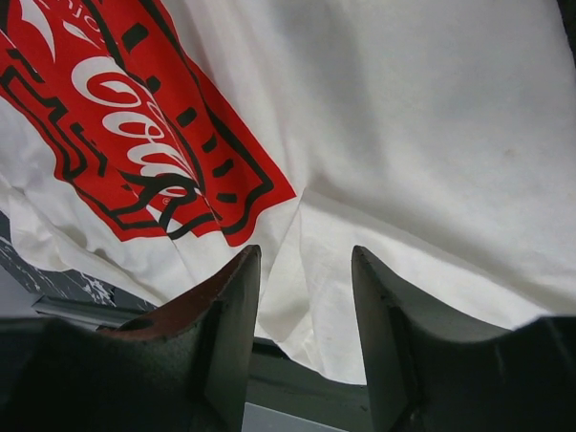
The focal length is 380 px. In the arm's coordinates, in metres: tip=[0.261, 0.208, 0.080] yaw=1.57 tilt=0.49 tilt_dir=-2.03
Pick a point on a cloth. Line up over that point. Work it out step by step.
Cloth: at (430, 118)
Spot straight below the gripper: (363, 169)
Offset right in the image ≈ 0.029 m
Offset up in the image ≈ 0.035 m
Image right, in the arm's axes = (cos(yaw), sin(yaw)) = (cos(1.57), sin(1.57)) = (0.001, 1.000)
Image up, in the arm's axes = (-sin(yaw), cos(yaw)) = (-1.000, 0.001)
Move = offset right × image right + offset up × image up = 0.029 × (0.001, 1.000) + 0.035 × (-1.000, 0.001) = (-0.035, 0.029) m
Target = tip + move = (0.261, 0.208) + (-0.035, 0.029) = (0.226, 0.237) m
Length of the move = √((-0.035)² + 0.029²) = 0.045 m
Lined up before the move (within 0.02 m)? 0.045 ≥ 0.02, so no
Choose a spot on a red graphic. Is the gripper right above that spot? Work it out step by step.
Red graphic: at (115, 97)
Spot straight below the gripper: (363, 169)
Offset right in the image ≈ -0.166 m
Offset up in the image ≈ 0.016 m
Image right, in the arm's axes = (cos(yaw), sin(yaw)) = (cos(1.57), sin(1.57)) = (0.001, 1.000)
Image up, in the arm's axes = (-sin(yaw), cos(yaw)) = (-1.000, 0.001)
Move = offset right × image right + offset up × image up = -0.166 × (0.001, 1.000) + 0.016 × (-1.000, 0.001) = (-0.016, -0.166) m
Target = tip + move = (0.261, 0.208) + (-0.016, -0.166) = (0.245, 0.042) m
Length of the move = √((-0.016)² + (-0.166)²) = 0.167 m
Lined up (within 0.02 m)? 0.167 ≥ 0.02, so no
